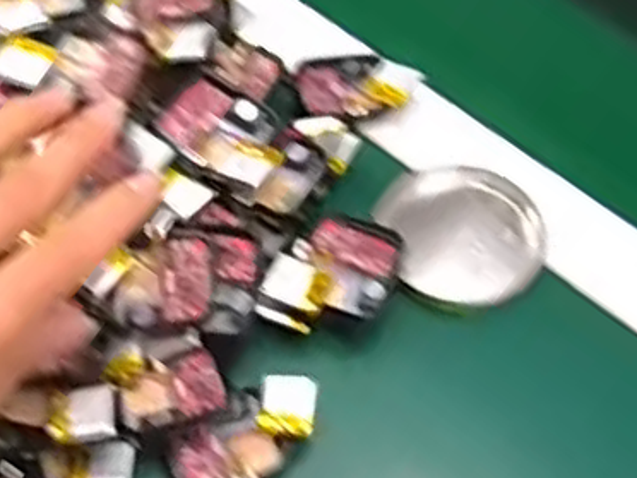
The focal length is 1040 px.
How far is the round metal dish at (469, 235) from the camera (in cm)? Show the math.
Edges: (373, 220), (544, 221)
Real span ≈ 6.9 cm
Apparent span = sqrt((544 - 373)^2 + (221 - 220)^2) = 171 px
Distance = focal length * real span / apparent span = 1040 * 6.9 / 171 = 42.0 cm
